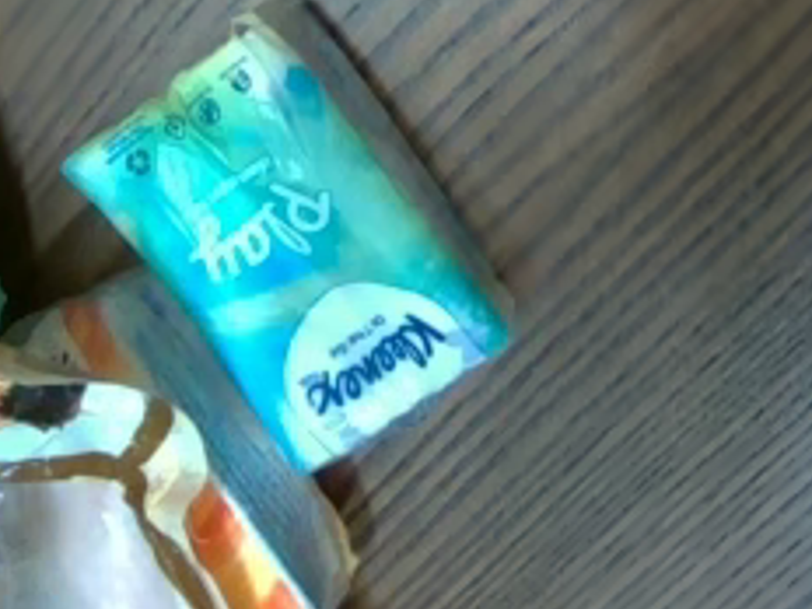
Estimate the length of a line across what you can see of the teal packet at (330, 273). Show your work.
Physical size ~ 7.2 cm
Endpoints: (176, 78), (428, 396)
Apparent size = sqrt((428 - 176)**2 + (396 - 78)**2) = 406 px
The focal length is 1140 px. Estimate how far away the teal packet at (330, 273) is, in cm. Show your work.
Depth = focal length * physical size / apparent size = 1140 * 7.2 / 406 = 20.2 cm
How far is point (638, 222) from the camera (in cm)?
21.5
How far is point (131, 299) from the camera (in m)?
0.215
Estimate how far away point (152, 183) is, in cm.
20.0
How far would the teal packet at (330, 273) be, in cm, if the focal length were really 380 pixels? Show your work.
Depth = focal length * physical size / apparent size = 380 * 7.2 / 406 = 6.7 cm
